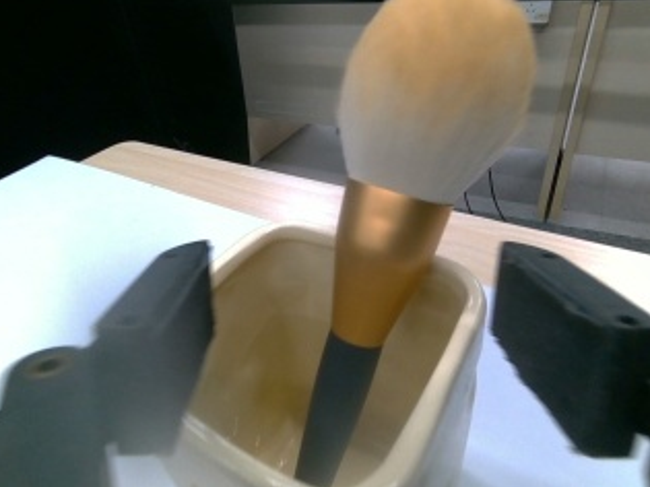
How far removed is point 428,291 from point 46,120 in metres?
1.427

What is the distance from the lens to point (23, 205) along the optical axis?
1.394 ft

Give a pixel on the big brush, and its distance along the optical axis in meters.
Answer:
[413,172], 0.097 meters

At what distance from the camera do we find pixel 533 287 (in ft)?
0.283

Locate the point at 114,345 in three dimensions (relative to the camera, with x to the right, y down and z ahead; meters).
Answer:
(-0.031, 0.015, 0.065)

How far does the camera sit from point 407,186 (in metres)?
0.095

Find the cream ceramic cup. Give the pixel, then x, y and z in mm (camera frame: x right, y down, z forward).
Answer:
(438, 405), at (24, 35, 97)

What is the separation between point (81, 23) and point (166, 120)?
34.2cm

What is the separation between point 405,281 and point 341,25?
4.717ft

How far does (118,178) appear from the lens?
0.452 meters

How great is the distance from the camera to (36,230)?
38.6 centimetres

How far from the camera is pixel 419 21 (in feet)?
0.271

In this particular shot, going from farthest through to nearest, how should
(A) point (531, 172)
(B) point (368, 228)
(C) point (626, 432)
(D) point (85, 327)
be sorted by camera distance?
(A) point (531, 172) → (D) point (85, 327) → (B) point (368, 228) → (C) point (626, 432)

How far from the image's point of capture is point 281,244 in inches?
6.21

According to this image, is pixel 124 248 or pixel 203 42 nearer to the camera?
pixel 124 248

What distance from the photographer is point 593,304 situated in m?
0.075

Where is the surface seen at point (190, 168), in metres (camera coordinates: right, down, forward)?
(-0.151, -0.085, 0.501)

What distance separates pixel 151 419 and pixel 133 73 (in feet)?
4.835
